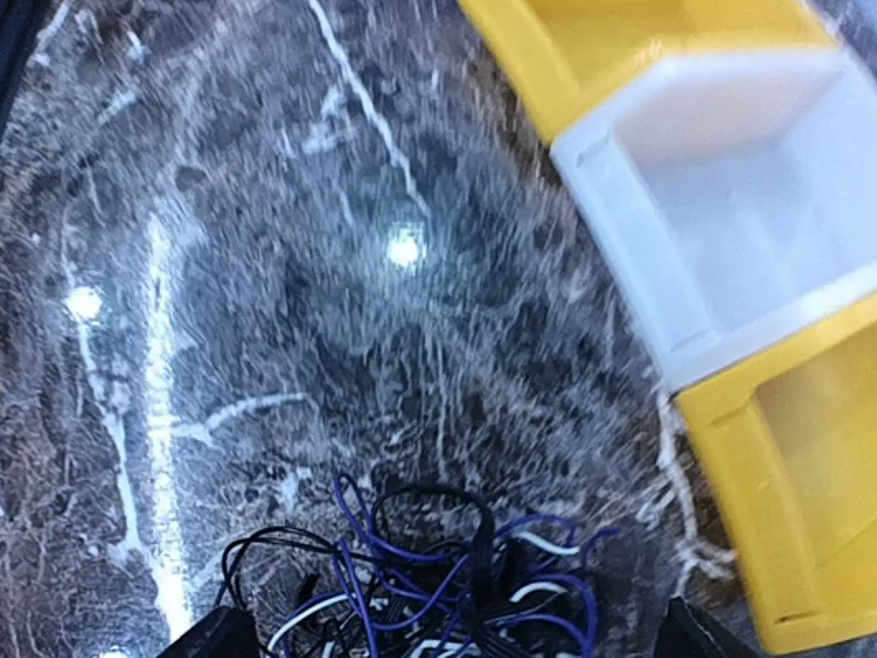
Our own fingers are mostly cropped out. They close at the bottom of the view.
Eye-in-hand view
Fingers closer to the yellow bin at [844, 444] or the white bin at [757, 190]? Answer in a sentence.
When the white bin at [757, 190] and the yellow bin at [844, 444] are compared by distance to the fingertips, the closer is the yellow bin.
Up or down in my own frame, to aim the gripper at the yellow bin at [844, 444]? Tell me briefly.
The gripper should go down.
